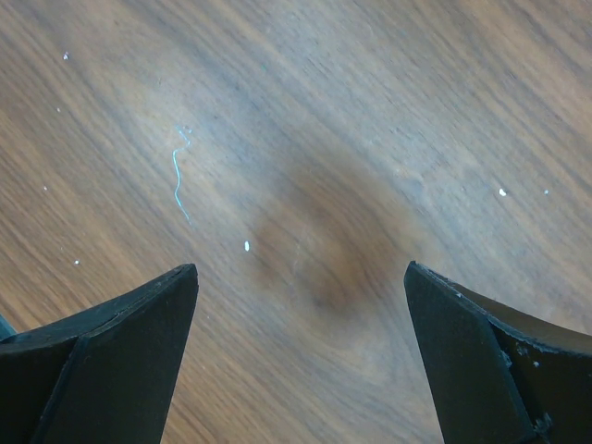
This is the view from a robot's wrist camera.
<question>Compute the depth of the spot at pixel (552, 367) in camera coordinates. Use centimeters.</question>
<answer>6.2 centimeters.</answer>
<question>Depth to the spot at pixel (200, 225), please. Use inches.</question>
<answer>8.3 inches.</answer>
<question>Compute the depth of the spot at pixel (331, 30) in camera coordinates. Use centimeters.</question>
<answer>18.7 centimeters.</answer>
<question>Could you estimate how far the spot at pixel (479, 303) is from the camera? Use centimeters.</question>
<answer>9.8 centimeters.</answer>
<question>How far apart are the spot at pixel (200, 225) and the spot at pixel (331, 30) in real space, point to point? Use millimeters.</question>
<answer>127 millimeters.</answer>
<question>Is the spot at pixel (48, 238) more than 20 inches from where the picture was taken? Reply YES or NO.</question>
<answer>NO.</answer>
